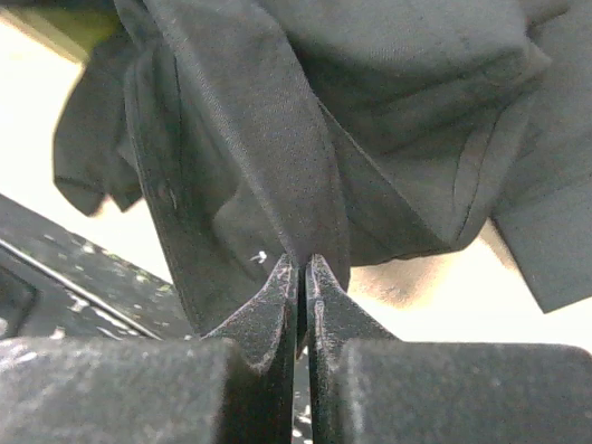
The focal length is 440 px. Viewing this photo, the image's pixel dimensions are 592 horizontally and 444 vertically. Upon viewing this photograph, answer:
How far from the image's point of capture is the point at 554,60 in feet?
0.82

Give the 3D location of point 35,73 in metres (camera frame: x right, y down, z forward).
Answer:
(-0.247, -0.140, 0.415)

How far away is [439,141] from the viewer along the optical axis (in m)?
0.22

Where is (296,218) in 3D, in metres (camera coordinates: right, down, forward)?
(0.000, -0.001, 0.140)

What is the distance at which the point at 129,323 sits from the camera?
0.30 meters

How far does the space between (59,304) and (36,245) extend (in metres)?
0.06

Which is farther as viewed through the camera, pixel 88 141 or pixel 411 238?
pixel 88 141

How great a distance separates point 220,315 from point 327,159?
0.330 ft

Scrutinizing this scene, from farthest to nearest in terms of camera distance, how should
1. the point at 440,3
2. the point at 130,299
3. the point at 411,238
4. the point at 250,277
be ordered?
the point at 130,299 > the point at 250,277 > the point at 411,238 > the point at 440,3

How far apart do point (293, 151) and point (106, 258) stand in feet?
0.77

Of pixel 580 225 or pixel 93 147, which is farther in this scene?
pixel 93 147

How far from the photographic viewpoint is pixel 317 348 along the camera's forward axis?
0.246 ft

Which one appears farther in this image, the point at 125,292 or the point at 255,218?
the point at 125,292

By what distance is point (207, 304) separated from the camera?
0.693 ft

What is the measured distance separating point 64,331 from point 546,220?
32.2 cm

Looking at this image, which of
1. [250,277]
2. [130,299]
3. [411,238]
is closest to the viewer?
[411,238]

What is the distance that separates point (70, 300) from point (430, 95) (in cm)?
28.4

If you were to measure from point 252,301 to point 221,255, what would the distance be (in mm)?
121

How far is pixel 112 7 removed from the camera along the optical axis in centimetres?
30.5

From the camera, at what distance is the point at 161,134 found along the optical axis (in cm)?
19.9

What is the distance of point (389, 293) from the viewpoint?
0.25 metres

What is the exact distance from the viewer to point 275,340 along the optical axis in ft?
0.26

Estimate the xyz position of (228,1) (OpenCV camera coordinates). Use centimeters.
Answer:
(-2.2, -7.1, 14.1)
